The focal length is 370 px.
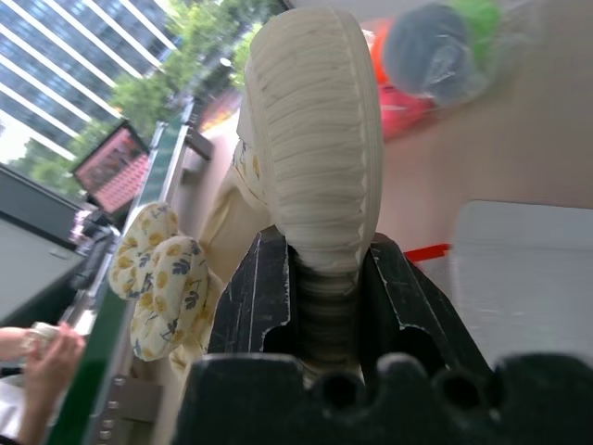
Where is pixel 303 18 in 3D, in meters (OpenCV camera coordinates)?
(0.002, -0.042, 0.074)

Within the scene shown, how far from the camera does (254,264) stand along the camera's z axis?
0.225 ft

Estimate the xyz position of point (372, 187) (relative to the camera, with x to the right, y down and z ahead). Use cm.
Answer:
(1.5, -0.6, 6.8)

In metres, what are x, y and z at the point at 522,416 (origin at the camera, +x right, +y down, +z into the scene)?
(0.033, 0.028, 0.052)

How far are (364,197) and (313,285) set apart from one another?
0.02 metres

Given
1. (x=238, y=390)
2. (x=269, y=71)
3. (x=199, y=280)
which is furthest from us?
(x=199, y=280)

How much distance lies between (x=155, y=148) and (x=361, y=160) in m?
0.71

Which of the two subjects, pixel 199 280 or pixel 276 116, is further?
pixel 199 280

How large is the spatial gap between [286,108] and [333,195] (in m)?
0.02

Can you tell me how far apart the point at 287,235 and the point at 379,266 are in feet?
0.06

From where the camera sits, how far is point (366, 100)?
0.225 feet

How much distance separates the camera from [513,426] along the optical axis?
1.98 inches

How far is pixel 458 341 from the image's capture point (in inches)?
2.43

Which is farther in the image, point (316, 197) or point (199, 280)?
point (199, 280)

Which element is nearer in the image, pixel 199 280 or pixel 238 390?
pixel 238 390

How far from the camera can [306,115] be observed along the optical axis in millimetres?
69

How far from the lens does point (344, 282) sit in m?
0.07

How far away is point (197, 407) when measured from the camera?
5.0cm

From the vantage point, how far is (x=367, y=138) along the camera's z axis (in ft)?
0.22

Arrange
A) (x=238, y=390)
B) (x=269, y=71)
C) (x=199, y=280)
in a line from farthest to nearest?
(x=199, y=280), (x=269, y=71), (x=238, y=390)

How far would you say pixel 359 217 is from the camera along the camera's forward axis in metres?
0.07
